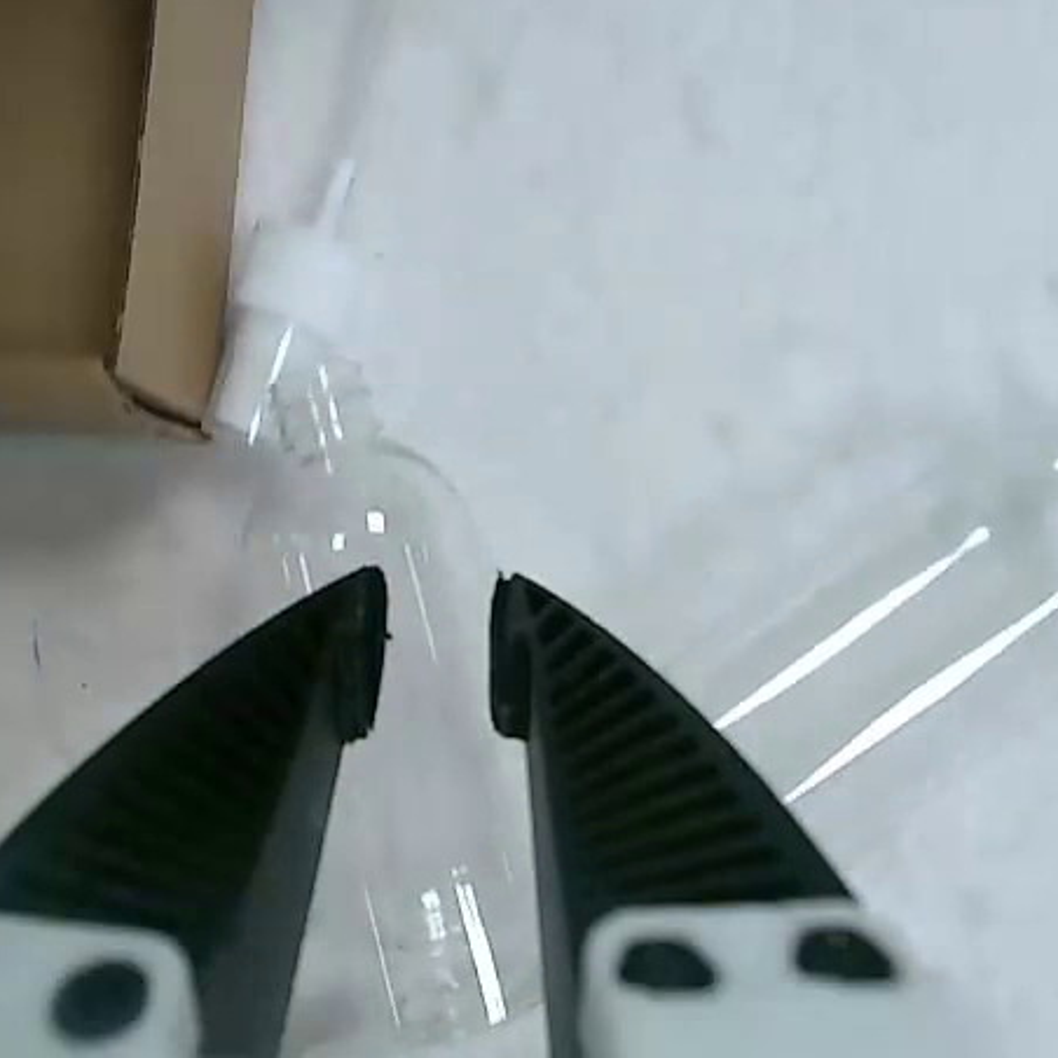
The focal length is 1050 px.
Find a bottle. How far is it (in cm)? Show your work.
Location: (993, 572)
Edge pixels: (894, 489), (992, 701)
Span in pixels = √((992 - 894)² + (701 - 489)²) = 234 px
Real span ≈ 4.5 cm
Depth = focal length × real span / span in pixels = 1050 × 4.5 / 234 = 20.2 cm
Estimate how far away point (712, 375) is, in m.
0.215
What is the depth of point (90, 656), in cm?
22.2
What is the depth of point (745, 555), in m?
0.209
